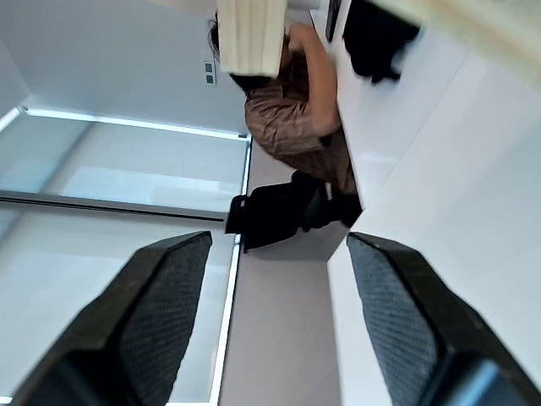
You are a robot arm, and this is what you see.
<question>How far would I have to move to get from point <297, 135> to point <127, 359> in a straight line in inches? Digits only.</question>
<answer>32.2</answer>
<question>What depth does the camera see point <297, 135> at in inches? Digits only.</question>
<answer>31.7</answer>
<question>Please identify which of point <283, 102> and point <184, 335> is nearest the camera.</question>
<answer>point <184, 335></answer>
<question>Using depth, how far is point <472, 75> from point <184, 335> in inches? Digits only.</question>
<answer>13.6</answer>
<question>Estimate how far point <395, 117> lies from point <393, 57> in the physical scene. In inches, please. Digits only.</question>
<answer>4.5</answer>
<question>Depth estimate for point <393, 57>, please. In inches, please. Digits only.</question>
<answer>16.8</answer>
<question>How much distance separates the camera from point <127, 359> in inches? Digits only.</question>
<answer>2.0</answer>
